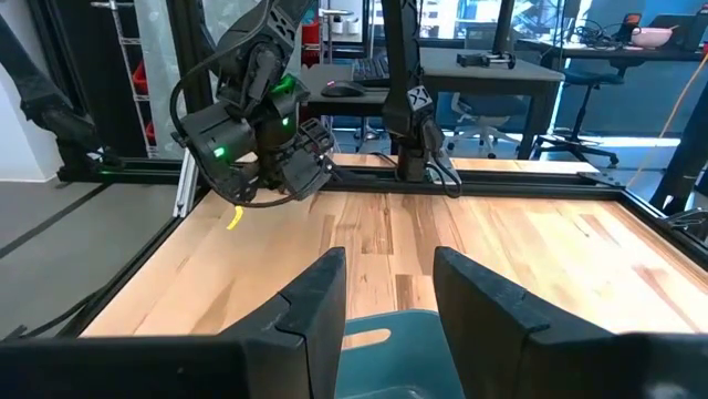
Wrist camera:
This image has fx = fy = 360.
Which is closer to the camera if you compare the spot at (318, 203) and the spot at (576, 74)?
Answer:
The spot at (318, 203).
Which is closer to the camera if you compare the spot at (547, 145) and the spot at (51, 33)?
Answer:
The spot at (51, 33).
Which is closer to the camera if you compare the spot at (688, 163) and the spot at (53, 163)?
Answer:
The spot at (688, 163).
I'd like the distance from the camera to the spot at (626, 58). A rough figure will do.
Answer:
2.2 m.
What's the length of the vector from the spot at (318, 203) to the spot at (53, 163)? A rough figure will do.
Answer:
2.8 m.
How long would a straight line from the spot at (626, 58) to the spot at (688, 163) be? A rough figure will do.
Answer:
0.7 m.
